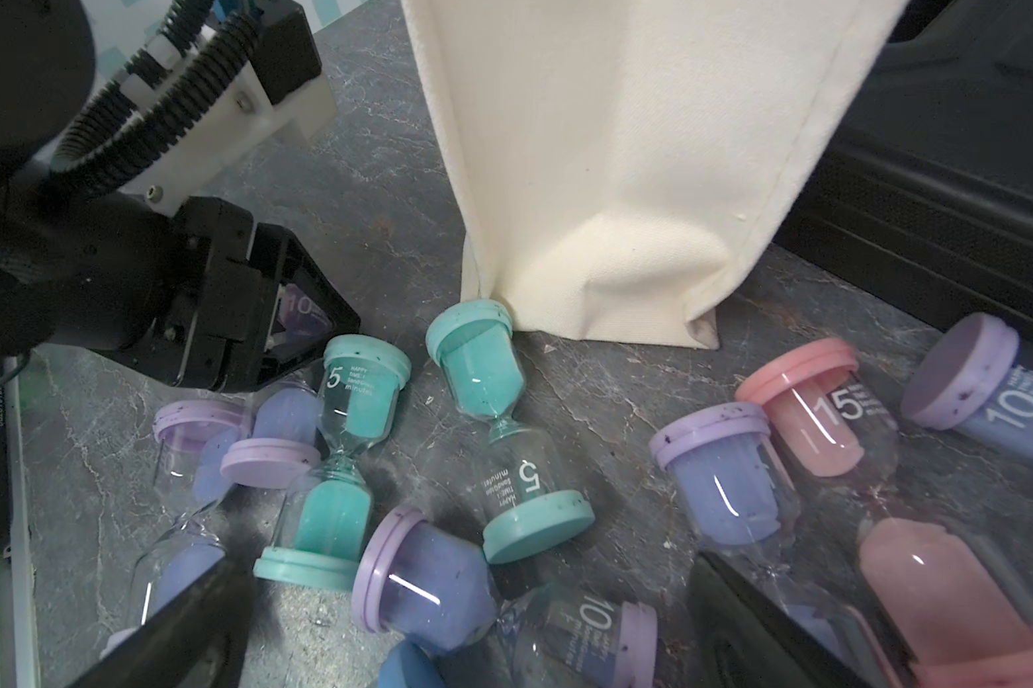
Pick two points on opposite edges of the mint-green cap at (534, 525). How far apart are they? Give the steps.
Physical span ≈ 4.2 cm
Edge pixels: (483, 548), (588, 502)
Span in pixels = √((588 − 483)² + (548 − 502)²) = 115 px
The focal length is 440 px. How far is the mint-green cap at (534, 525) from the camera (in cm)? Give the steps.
Depth = focal length × physical span ÷ span in pixels = 440 × 4.2 ÷ 115 = 16.1 cm
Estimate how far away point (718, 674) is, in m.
0.09
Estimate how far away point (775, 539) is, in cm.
15.4
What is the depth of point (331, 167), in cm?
35.8
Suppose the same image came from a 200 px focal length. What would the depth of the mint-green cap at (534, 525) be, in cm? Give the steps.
Depth = focal length × physical span ÷ span in pixels = 200 × 4.2 ÷ 115 = 7.3 cm
